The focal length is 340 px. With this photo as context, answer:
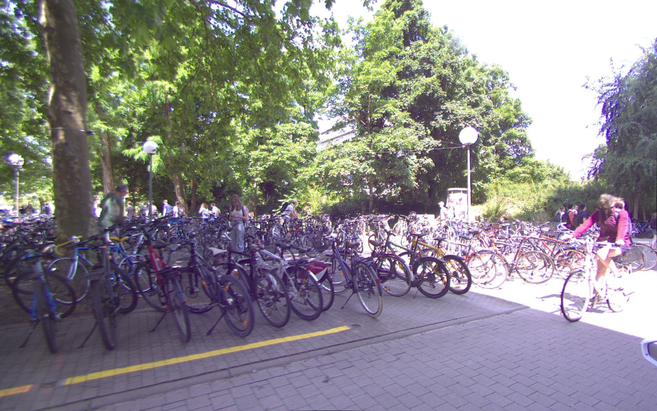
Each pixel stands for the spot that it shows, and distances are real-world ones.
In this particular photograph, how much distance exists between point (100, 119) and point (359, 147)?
1766 centimetres

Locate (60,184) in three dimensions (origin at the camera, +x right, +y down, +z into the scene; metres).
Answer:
(-4.06, -0.35, 5.06)

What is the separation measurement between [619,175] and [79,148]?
87.8 ft

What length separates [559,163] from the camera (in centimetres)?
3446

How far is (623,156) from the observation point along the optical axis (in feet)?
66.7

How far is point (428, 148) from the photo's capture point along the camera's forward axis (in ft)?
66.4

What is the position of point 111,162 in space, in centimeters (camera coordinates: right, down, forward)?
(-1783, -351, 2737)

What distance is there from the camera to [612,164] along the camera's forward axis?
69.0 feet

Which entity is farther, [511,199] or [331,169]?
[511,199]

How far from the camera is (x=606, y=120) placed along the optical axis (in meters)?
20.9

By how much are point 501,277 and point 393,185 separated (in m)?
20.9

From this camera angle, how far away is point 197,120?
10.6m

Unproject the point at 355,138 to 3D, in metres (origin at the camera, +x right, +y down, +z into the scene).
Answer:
(1.41, -3.87, 19.65)

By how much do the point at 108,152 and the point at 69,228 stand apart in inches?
1014

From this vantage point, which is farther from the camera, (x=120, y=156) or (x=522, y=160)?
(x=522, y=160)

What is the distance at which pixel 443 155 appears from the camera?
83.6 ft

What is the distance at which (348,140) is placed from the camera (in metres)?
19.0

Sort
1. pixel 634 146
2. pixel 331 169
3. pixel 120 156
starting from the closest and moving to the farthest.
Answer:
pixel 331 169, pixel 634 146, pixel 120 156

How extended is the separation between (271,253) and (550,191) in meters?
25.7

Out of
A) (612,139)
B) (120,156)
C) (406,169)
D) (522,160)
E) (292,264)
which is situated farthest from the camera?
(522,160)

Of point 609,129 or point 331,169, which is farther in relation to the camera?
point 609,129

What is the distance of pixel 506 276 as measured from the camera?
720 centimetres

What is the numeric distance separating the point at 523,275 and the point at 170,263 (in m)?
7.80
